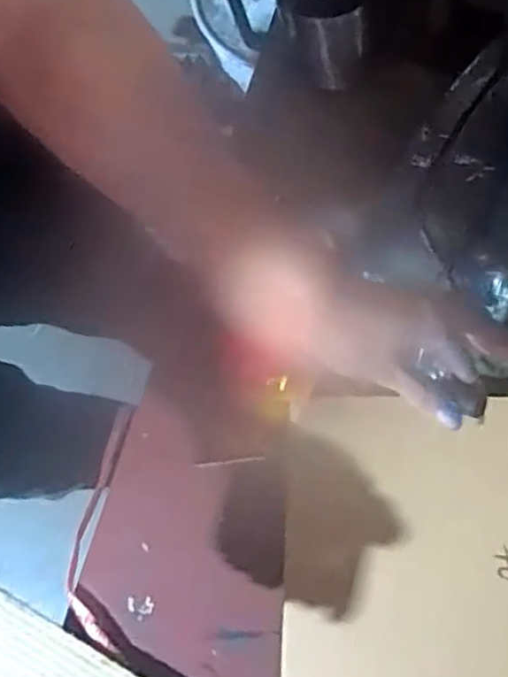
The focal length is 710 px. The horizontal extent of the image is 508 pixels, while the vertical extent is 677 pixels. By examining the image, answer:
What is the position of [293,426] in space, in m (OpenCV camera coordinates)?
(0.034, 0.067, 0.563)

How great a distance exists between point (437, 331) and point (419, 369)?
27mm

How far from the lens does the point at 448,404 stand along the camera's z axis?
43.8 cm

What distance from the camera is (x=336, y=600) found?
0.54 m

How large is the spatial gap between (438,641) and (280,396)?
0.714ft

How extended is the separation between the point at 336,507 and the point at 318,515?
0.051 ft

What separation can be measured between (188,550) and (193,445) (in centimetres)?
8.2

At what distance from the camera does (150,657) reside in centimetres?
57.8

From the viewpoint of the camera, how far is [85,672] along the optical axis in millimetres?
578

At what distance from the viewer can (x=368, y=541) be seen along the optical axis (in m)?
0.54

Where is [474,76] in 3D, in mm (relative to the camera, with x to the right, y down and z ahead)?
(187, -222, 561)

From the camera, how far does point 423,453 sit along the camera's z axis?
0.54 m

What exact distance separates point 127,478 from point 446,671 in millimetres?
288

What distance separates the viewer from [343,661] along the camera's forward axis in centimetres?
55.2

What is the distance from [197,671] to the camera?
1.873 ft

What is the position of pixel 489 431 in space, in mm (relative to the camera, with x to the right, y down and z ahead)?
(185, 72, 535)

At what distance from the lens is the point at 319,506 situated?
556 millimetres

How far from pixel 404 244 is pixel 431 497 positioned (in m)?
0.20
